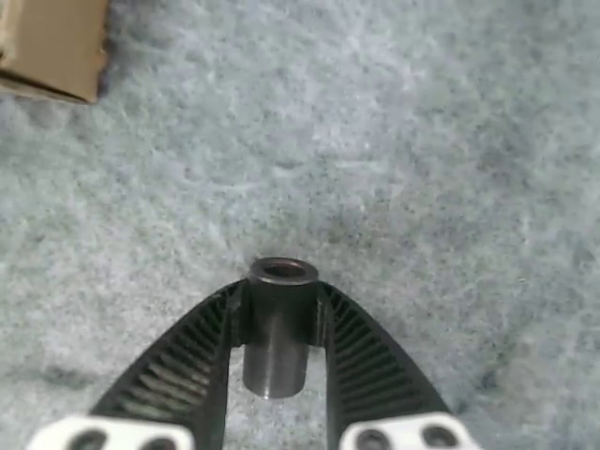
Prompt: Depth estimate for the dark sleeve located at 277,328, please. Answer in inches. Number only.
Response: 4.4

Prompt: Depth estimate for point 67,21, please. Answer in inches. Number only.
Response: 3.9

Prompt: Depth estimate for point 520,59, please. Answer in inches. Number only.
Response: 4.9

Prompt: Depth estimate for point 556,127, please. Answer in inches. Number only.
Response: 4.9

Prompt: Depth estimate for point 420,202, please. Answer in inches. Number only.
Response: 5.0

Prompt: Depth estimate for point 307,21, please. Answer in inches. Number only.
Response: 4.8

